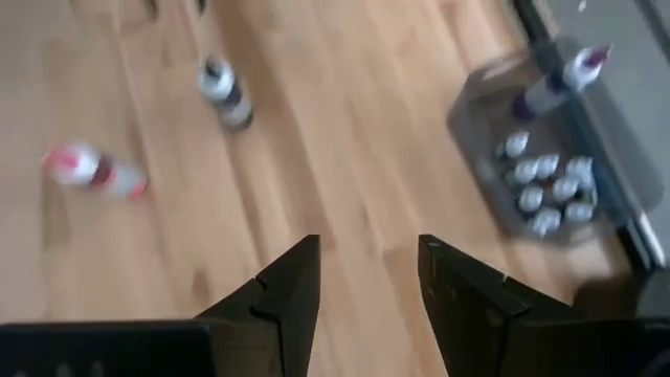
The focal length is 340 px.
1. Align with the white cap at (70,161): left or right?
From what I can see, left.
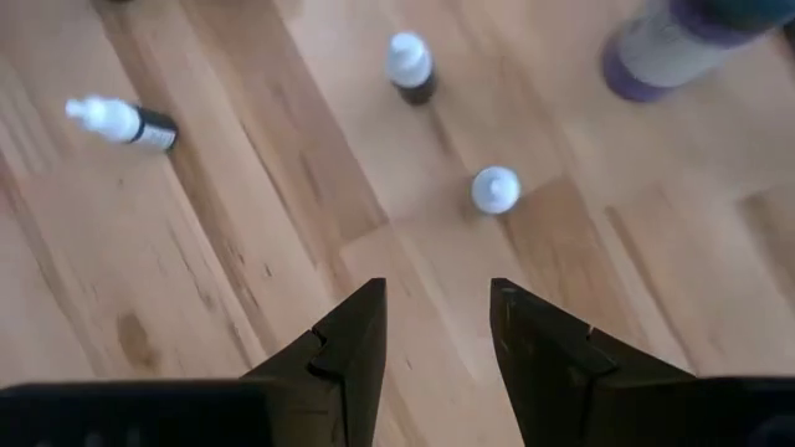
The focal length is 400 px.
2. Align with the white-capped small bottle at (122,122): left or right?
From what I can see, left.
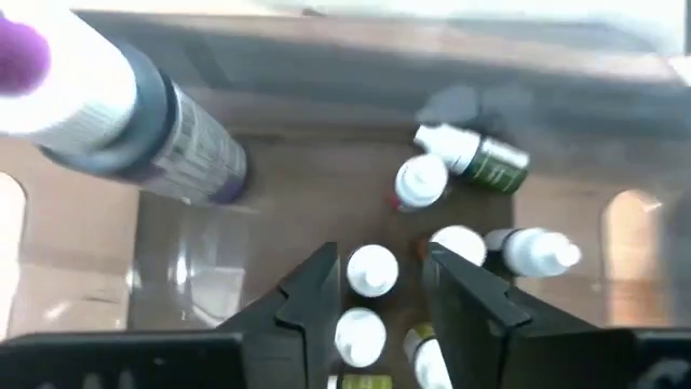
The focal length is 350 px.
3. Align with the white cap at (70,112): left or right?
From what I can see, left.
